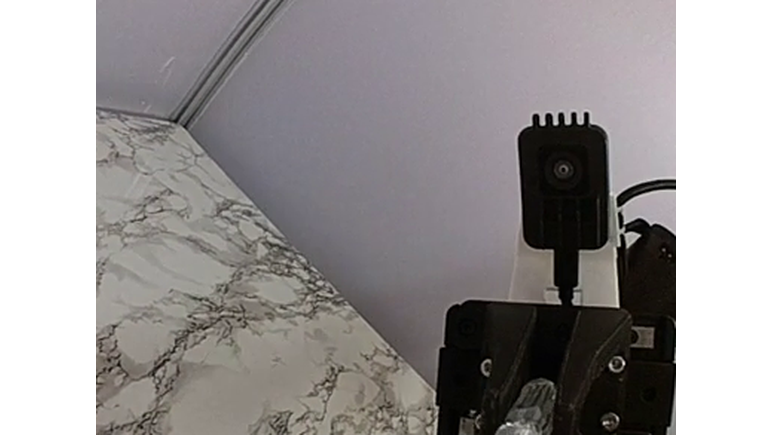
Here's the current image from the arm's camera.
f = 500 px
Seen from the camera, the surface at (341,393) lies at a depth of 20.8 inches.
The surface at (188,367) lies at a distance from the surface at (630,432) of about 13.6 inches.
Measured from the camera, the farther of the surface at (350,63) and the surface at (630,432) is the surface at (350,63).
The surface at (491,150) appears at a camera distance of 28.6 inches.
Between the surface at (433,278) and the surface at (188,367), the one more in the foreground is the surface at (188,367).
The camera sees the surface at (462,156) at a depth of 29.1 inches.
